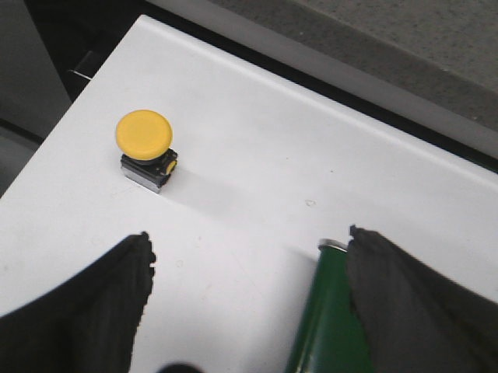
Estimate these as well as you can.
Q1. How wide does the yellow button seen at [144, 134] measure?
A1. 4 centimetres.

